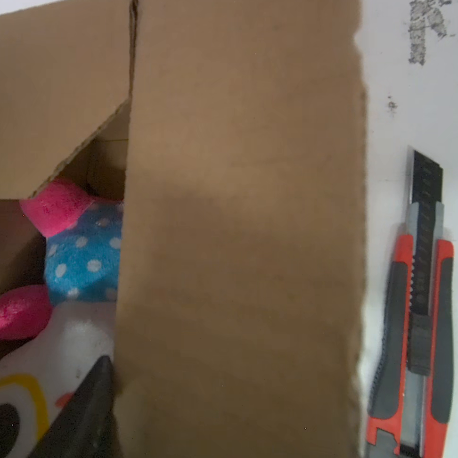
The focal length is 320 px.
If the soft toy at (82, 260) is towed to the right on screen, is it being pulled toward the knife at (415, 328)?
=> yes
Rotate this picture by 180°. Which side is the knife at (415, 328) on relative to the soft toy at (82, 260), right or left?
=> left
